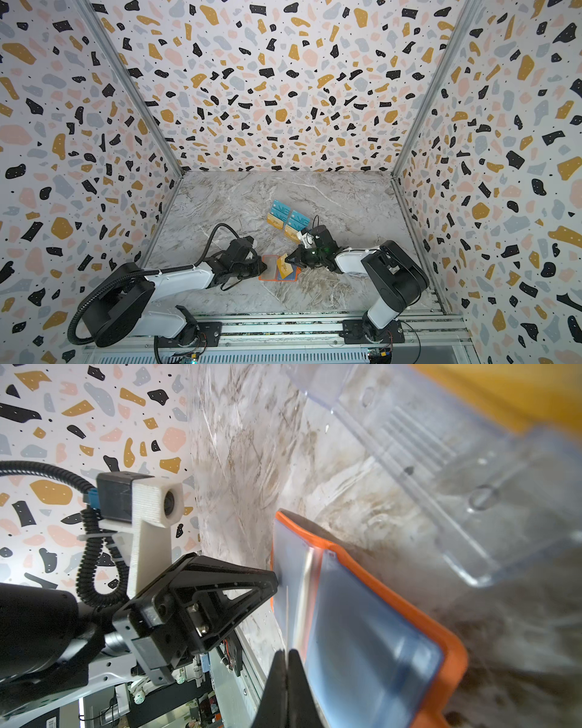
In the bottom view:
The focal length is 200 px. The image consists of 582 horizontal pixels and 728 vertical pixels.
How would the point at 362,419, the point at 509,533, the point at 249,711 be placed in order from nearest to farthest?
the point at 509,533 < the point at 362,419 < the point at 249,711

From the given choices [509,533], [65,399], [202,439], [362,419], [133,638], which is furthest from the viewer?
[65,399]

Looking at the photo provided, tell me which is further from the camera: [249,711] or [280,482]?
[249,711]

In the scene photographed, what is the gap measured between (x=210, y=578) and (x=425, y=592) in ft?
0.472

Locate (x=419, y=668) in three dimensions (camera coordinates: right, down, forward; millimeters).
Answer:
(48, 42, 73)

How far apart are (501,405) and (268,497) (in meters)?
0.156

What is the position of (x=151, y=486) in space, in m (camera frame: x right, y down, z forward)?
(-0.093, -0.037, 0.138)

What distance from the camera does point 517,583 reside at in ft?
0.201

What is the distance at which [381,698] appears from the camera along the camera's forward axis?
88mm

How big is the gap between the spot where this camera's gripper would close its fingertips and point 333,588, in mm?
43

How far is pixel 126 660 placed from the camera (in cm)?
32.2

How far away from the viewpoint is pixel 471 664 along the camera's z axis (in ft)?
0.243

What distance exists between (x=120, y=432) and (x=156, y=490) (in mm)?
531

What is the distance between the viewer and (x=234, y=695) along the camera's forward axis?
18.22 inches

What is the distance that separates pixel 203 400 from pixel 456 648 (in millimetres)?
425

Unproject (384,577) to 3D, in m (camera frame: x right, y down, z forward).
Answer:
(0.047, 0.015, 0.100)

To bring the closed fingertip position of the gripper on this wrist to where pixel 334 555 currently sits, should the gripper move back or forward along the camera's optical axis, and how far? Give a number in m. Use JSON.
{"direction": "forward", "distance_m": 0.021}

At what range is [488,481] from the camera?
2.51 inches

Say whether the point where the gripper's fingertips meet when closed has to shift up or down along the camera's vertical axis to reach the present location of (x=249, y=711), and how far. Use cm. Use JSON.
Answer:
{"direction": "down", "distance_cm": 21.9}

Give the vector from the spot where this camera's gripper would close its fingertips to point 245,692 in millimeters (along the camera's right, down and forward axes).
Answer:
(-72, 192, 261)

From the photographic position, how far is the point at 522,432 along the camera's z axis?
57mm

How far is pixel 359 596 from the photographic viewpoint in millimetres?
97

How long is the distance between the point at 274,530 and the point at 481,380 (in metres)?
0.140

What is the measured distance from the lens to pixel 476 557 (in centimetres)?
6.9

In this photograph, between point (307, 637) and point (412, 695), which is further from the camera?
point (307, 637)

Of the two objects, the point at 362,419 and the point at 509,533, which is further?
the point at 362,419

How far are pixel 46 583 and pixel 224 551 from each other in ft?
1.734
